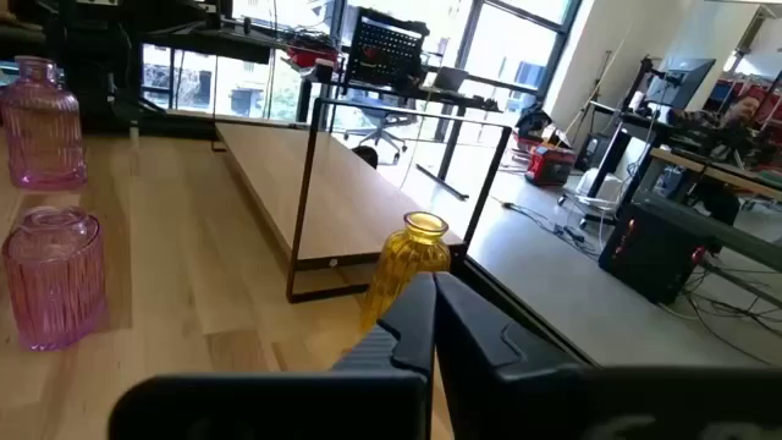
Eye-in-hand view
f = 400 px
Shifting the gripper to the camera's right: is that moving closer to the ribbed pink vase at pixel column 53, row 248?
No.
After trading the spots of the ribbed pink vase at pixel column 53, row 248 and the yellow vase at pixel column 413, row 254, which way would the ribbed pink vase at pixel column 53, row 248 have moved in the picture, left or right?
Right.
